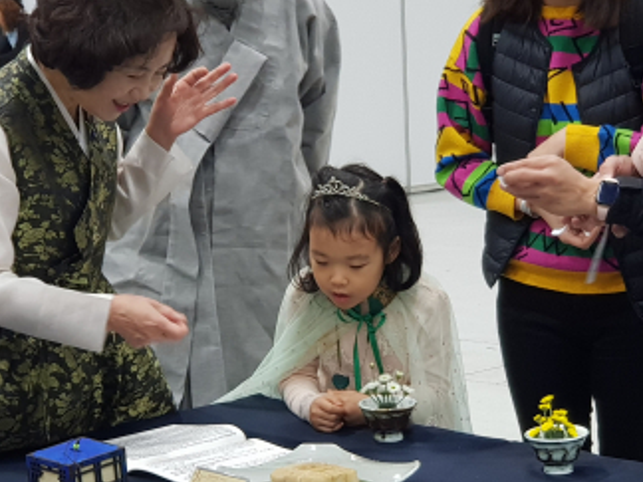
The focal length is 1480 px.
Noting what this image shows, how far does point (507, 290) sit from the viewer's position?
8.34ft

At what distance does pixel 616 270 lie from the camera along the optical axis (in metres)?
2.43

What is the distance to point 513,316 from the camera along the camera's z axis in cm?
252

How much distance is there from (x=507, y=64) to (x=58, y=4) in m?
0.82

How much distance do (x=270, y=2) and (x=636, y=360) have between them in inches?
38.4

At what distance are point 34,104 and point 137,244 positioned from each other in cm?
75

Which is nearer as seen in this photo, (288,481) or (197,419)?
(288,481)

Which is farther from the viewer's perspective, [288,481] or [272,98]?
[272,98]

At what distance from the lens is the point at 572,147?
7.67 feet

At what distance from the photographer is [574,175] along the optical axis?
2.01 meters

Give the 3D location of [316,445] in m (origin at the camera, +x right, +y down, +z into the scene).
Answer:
(-0.01, 0.30, 2.19)

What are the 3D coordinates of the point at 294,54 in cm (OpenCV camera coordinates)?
(-5, -36, 285)

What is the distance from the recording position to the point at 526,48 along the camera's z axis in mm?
2479

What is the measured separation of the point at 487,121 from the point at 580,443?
30.0 inches

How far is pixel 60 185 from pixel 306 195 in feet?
2.58

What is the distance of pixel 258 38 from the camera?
2.82 metres

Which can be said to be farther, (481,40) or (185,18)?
(481,40)

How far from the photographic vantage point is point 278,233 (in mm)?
2837

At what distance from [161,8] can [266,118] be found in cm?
80

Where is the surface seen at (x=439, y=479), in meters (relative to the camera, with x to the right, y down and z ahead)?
(0.16, 0.33, 2.03)

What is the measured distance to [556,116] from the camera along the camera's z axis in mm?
2469
